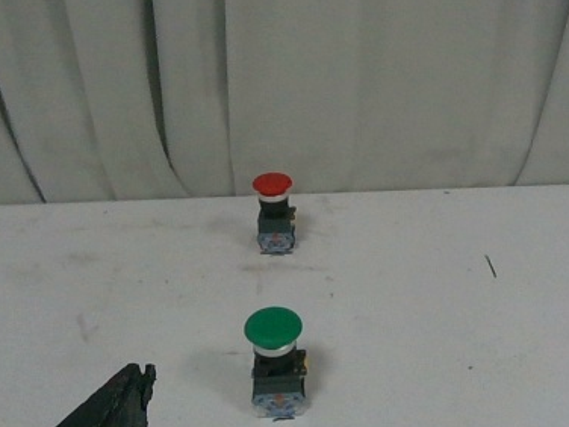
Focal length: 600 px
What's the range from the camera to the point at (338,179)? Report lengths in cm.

Its depth is about 71 centimetres.

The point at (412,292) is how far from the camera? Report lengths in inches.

21 inches, roughly.

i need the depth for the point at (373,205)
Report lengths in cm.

69 centimetres from the camera.

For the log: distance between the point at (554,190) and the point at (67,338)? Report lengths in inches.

22 inches

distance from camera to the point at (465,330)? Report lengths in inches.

The point at (465,330) sits about 20 inches away.

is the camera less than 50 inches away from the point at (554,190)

Yes.

